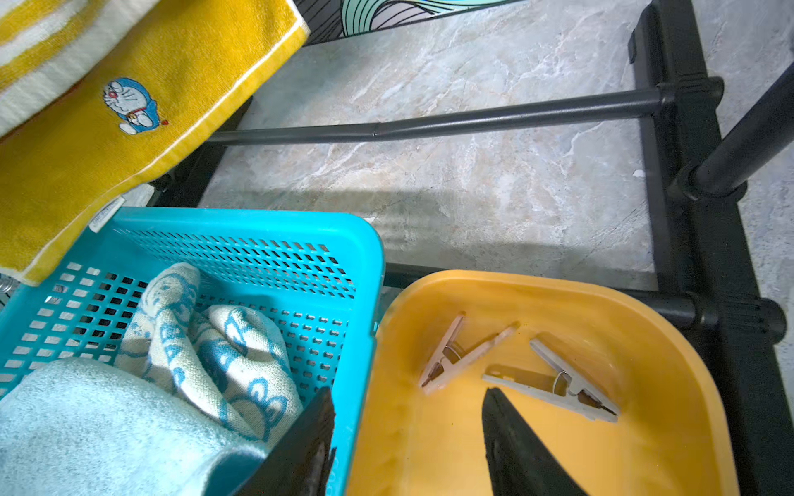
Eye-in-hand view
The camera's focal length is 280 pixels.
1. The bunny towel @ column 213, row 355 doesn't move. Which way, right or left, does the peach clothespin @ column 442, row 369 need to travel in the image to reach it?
Left.
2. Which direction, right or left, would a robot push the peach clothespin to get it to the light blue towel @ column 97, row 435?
Left.
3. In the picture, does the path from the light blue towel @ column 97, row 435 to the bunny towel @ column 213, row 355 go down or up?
Up.
